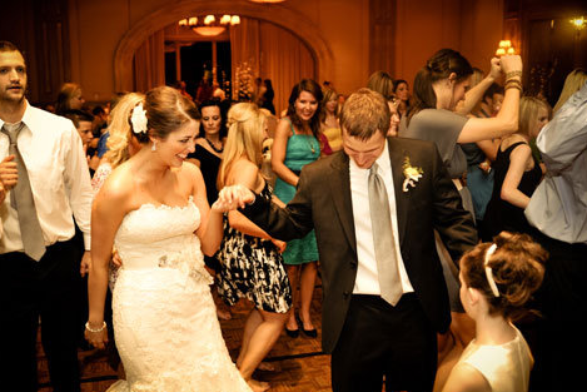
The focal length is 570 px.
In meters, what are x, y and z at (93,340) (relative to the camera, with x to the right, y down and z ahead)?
(-0.82, 0.59, 2.36)

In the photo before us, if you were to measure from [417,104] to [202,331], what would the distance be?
1466 millimetres

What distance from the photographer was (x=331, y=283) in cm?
207

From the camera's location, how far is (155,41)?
15155mm

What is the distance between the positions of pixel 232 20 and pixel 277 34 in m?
3.12

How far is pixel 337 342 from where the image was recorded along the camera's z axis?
2080 mm

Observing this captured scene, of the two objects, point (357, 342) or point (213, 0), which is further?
point (213, 0)

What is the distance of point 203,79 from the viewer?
15.0m

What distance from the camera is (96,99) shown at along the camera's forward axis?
11405mm

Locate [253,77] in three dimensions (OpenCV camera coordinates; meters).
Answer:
(-1.00, -2.97, 14.23)

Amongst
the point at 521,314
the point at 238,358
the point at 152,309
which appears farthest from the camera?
the point at 238,358

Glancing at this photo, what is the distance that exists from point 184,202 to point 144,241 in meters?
0.25

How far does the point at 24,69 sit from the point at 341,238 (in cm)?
165

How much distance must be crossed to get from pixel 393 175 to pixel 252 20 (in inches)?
535

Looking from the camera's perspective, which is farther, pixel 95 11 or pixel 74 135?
pixel 95 11

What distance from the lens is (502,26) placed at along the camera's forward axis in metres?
11.3

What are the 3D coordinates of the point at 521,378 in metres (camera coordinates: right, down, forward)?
(0.68, 0.54, 1.73)

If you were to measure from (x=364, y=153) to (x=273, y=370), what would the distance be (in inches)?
76.3

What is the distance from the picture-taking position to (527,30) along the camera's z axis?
10.4 metres

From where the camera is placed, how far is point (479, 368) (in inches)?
66.5

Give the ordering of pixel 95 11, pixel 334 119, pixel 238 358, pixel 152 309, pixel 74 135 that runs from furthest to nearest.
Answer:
pixel 95 11 > pixel 334 119 > pixel 238 358 > pixel 74 135 > pixel 152 309

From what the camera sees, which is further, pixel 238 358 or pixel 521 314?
pixel 238 358

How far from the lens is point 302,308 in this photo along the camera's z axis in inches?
156
